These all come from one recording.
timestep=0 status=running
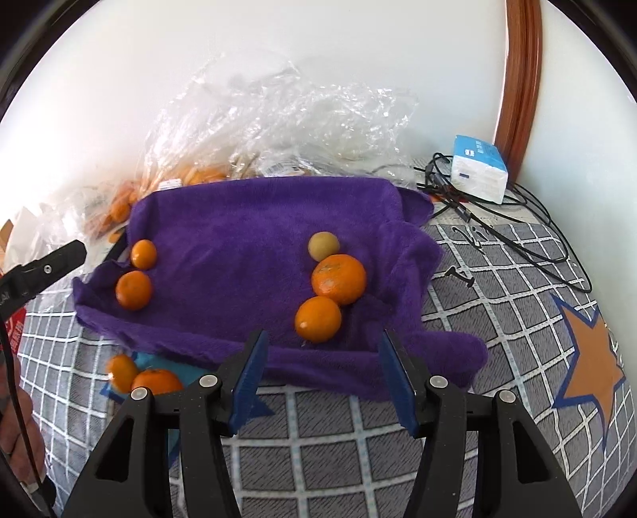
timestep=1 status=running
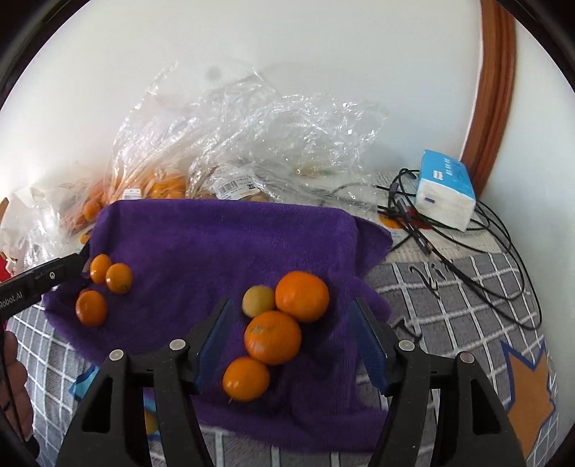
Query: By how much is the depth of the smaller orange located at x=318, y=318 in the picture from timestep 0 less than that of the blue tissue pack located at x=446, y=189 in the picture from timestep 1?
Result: 2.7 inches.
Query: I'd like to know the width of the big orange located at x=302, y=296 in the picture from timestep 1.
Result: Approximately 1.7 inches.
